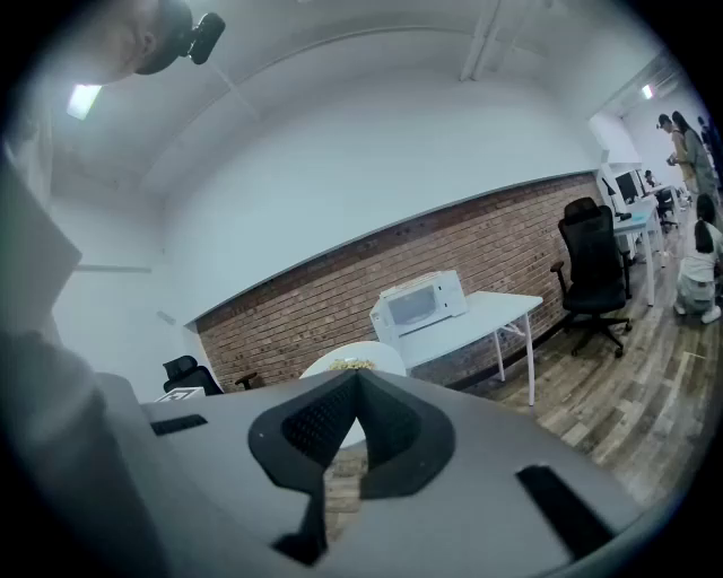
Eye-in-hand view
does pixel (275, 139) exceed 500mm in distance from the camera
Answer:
Yep.
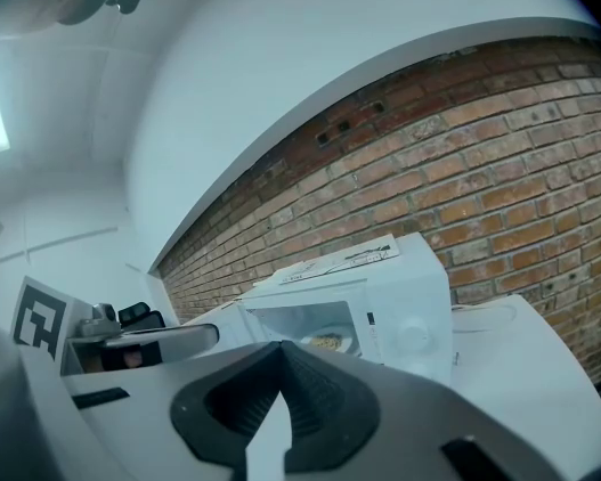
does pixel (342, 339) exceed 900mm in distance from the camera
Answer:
Nope.
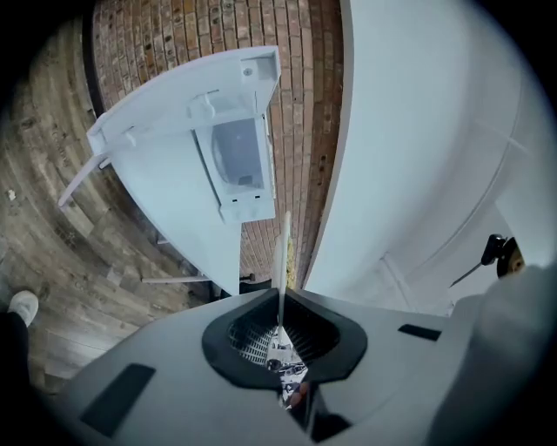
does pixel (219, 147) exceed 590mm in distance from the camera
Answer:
Nope.
